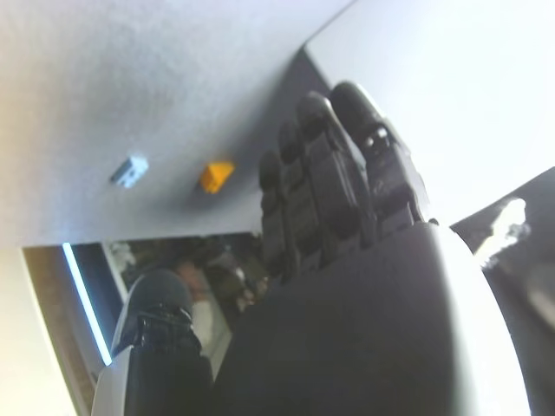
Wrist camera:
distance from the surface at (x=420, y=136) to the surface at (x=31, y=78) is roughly 23.8 centimeters
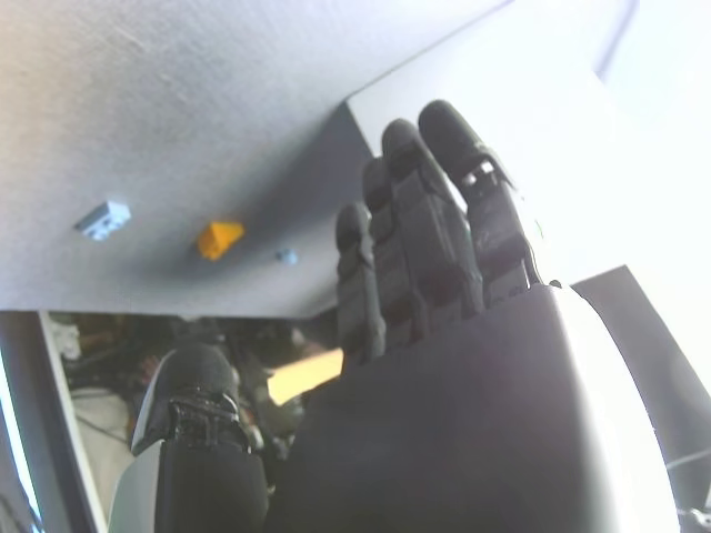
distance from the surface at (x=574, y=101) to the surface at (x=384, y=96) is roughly 12.0 centimeters
